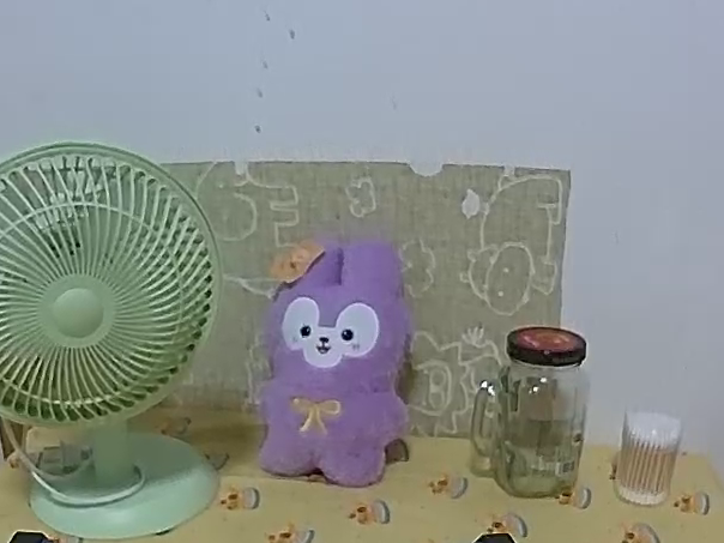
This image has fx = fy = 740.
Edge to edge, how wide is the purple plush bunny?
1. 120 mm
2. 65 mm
1. 120 mm
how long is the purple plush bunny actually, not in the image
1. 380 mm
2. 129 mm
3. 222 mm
3. 222 mm
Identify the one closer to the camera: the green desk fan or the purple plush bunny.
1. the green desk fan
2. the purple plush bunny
1. the green desk fan
